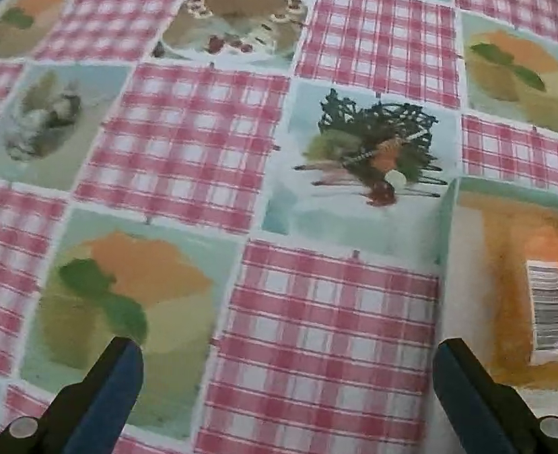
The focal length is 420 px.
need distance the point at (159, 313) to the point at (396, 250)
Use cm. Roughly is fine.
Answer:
approx. 14 centimetres
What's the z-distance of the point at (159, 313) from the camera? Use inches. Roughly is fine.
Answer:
approx. 9 inches
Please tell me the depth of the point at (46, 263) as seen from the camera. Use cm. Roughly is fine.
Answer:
approx. 23 centimetres
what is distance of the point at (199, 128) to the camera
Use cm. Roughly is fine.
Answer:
approx. 27 centimetres
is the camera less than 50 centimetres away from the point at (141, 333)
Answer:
yes
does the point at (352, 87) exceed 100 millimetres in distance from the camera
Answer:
yes
